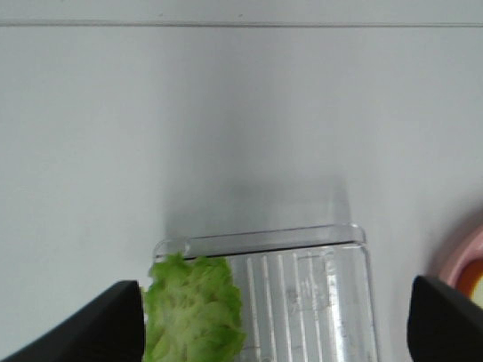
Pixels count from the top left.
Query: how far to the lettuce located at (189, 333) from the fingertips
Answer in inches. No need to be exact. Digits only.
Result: 7
